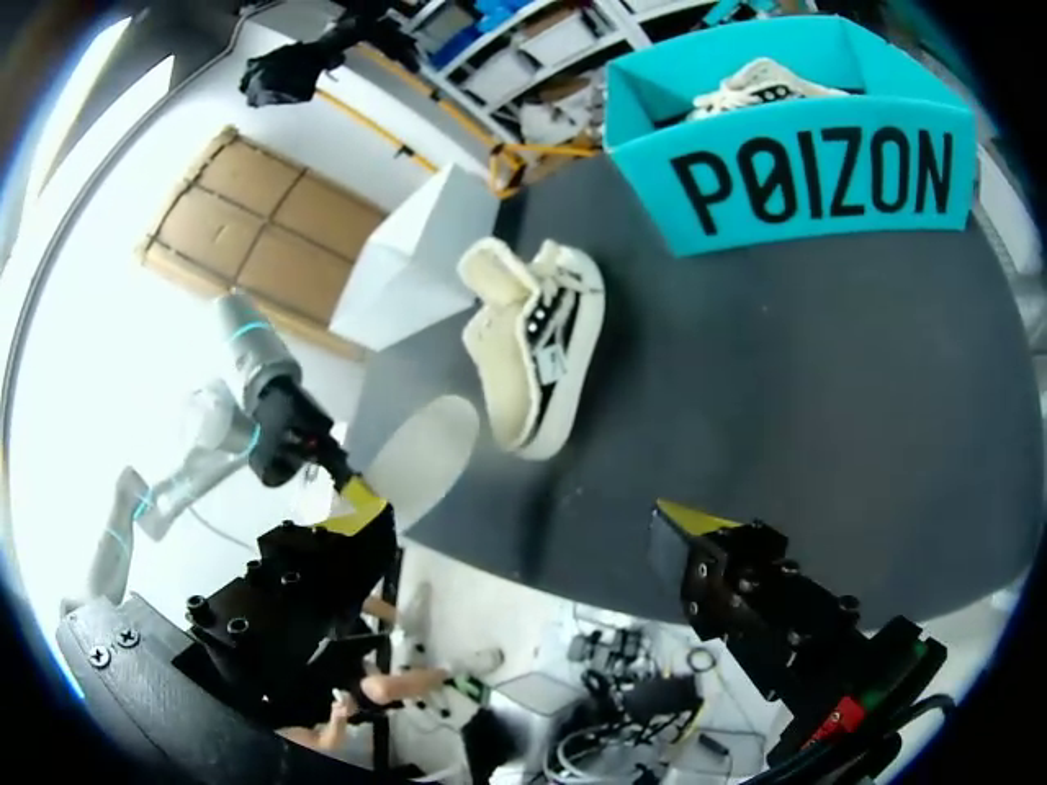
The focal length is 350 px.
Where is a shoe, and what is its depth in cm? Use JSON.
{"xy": [532, 334], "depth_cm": 32.3}
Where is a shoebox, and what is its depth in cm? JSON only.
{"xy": [764, 151], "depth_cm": 17.5}
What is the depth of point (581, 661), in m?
0.761
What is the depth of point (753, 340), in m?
0.258
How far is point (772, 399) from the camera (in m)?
0.231
